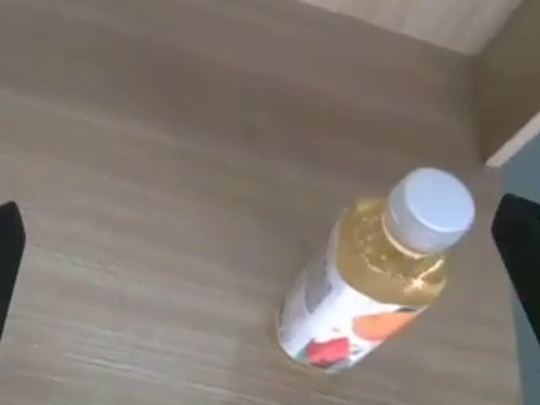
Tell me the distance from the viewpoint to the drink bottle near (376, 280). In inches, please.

Close to 12.6 in.

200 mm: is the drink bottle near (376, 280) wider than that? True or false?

False

